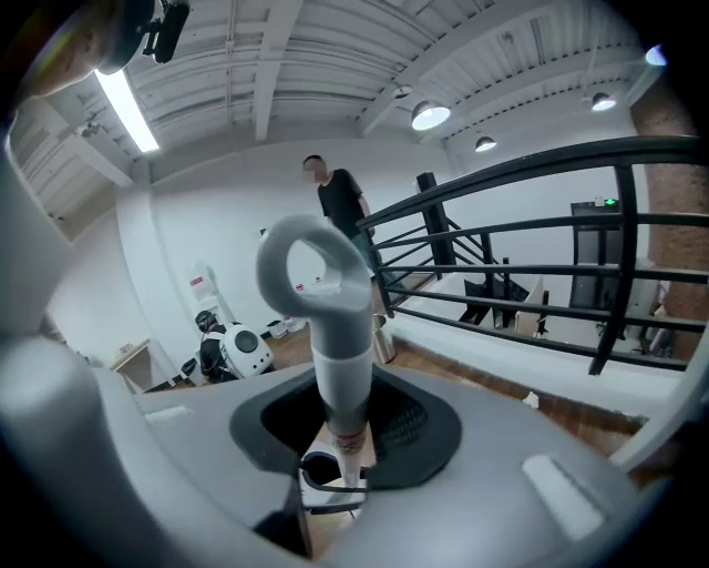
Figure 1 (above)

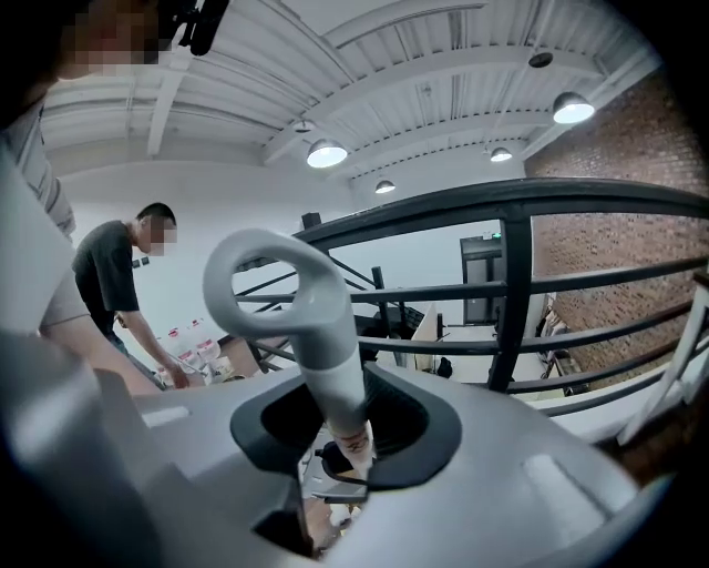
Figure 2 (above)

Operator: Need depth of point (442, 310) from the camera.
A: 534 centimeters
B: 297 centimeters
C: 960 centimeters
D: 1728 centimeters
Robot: A
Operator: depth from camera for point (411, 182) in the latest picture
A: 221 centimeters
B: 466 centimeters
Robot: B
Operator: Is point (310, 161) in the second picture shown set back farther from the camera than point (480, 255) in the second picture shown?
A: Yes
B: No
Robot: B
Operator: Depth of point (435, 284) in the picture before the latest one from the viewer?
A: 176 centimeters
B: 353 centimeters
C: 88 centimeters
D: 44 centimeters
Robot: A
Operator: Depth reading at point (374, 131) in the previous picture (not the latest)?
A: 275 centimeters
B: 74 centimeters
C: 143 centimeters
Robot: A
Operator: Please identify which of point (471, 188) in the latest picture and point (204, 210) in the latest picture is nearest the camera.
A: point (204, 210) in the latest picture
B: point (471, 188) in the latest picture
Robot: B
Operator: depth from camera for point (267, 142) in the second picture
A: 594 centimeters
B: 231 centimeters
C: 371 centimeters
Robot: B
